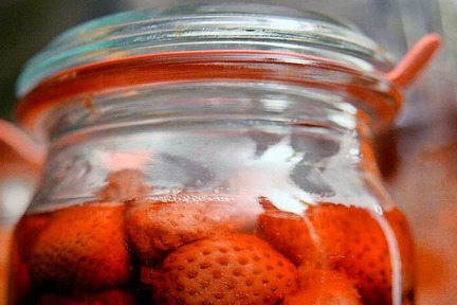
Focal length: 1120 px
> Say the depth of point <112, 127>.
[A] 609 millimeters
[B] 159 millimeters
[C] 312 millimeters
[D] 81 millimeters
C
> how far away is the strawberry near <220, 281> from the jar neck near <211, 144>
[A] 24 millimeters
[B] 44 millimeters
B
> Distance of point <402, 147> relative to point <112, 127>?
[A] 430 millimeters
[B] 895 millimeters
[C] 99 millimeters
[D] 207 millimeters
C
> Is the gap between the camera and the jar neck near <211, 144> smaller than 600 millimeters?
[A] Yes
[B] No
A
